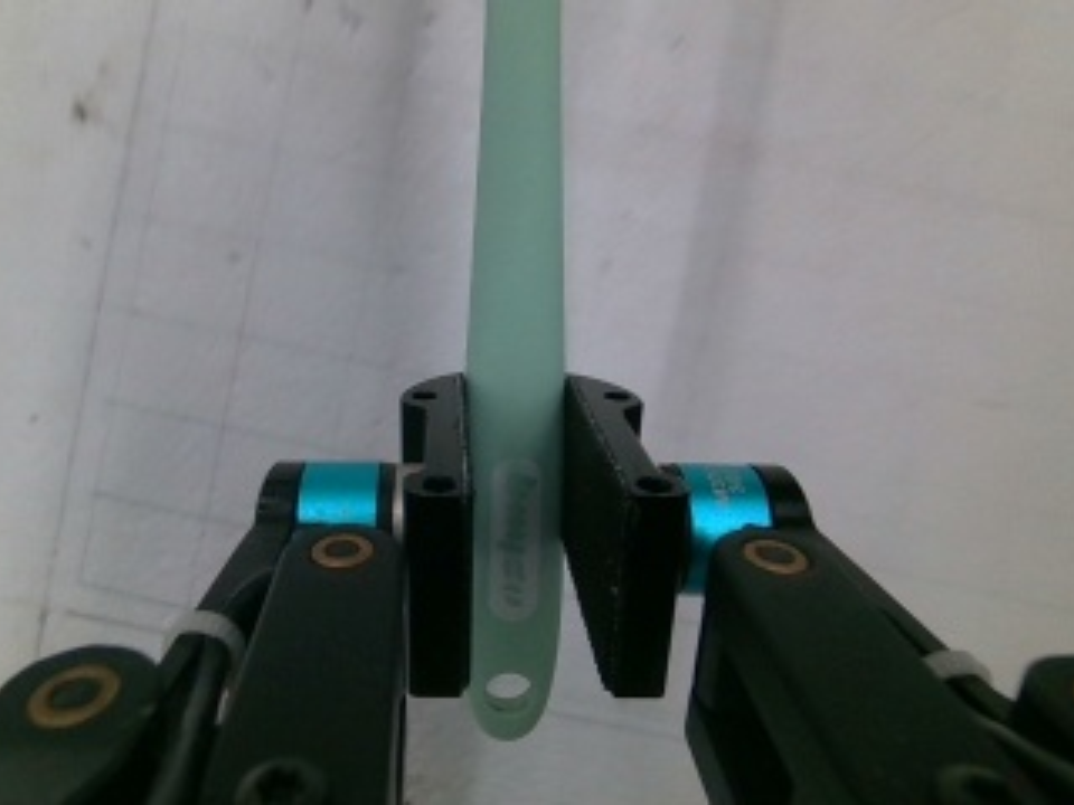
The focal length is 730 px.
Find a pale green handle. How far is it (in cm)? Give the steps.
Position in the image: (515, 316)
Opposite edges: (468, 368), (562, 368)
Apparent size = 562 - 468 = 94 px
Real size ≈ 1.2 cm
Distance from the camera = focal length * real size / apparent size = 730 * 1.2 / 94 = 9.3 cm
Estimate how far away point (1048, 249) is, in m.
0.149
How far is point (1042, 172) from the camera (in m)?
0.149
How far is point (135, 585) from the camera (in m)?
0.155
